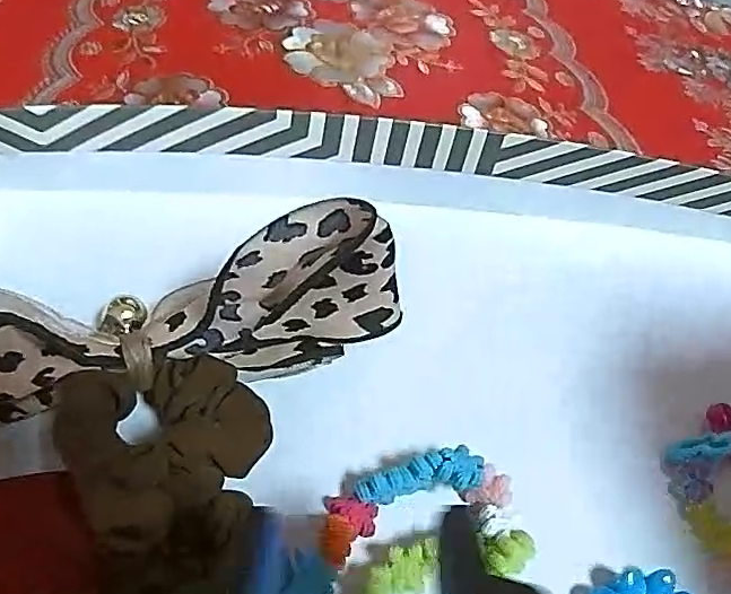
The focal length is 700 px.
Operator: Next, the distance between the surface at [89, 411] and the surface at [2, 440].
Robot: About 3.8 centimetres.
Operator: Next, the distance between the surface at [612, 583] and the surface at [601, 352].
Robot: About 8.2 centimetres.
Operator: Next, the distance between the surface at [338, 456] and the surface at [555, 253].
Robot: About 11.8 centimetres.
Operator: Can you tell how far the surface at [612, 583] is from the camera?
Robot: About 16.7 centimetres.
